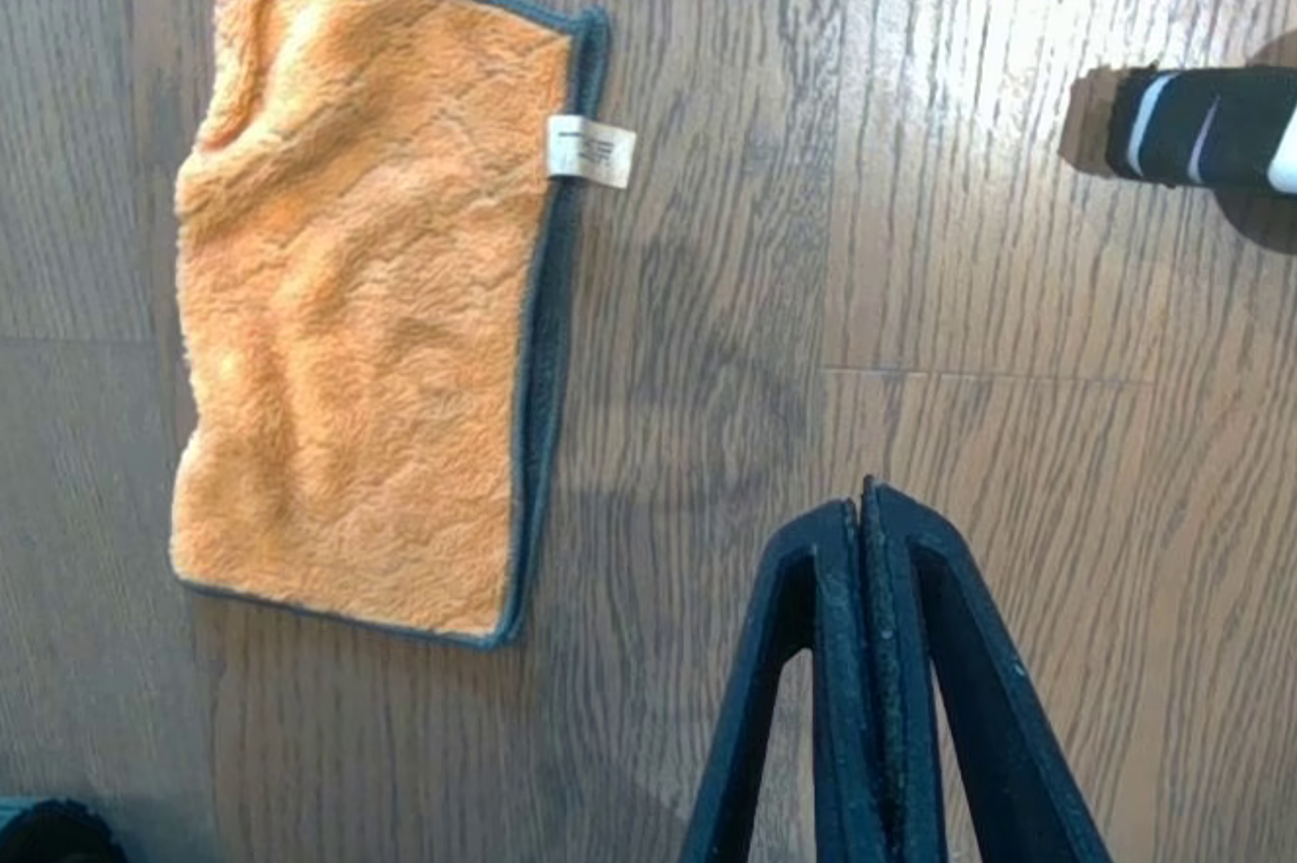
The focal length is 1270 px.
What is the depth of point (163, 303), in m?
0.468
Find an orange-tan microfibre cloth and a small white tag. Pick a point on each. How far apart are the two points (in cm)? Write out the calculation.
Orange-tan microfibre cloth: pixel (376, 213), depth ≈ 44.6 cm
Small white tag: pixel (585, 145), depth ≈ 43.6 cm
Gap across the image ≈ 7.8 cm
Depth gap = 44.6 − 43.6 = 1.0 cm
Straight-line distance = √(gap across the image² + depth gap²) = √(7.8² + 1.0²) = 7.9 cm
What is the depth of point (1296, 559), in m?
0.496
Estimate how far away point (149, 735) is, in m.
0.533
